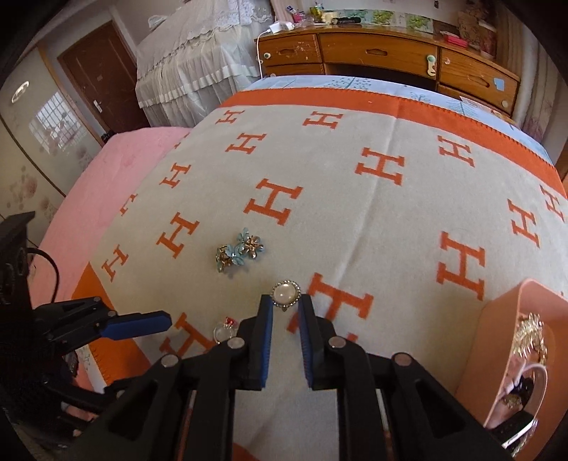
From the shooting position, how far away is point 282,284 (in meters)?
0.135

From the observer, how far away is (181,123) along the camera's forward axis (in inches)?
54.71

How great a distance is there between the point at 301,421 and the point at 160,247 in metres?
0.209

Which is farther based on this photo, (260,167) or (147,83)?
(147,83)

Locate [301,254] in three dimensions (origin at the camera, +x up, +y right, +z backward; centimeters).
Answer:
(-0.8, 1.3, -16.2)

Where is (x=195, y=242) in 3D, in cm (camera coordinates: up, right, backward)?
(0.2, -8.5, -19.6)

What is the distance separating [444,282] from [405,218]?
0.196ft

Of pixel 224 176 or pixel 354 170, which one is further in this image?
pixel 224 176

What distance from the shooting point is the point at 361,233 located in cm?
15.8

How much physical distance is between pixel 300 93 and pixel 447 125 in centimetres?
24.3

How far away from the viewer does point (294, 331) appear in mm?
136

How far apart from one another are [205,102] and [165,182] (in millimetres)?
1263

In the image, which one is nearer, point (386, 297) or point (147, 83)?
point (386, 297)

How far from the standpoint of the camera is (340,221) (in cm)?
16.7

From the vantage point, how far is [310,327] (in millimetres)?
89

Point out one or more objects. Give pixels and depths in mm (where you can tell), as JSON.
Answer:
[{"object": "peach jewelry box", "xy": [511, 354]}, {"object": "blanket", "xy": [355, 220], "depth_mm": 165}]

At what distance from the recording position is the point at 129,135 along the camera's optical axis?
947 mm

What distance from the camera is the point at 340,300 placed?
5.44 inches
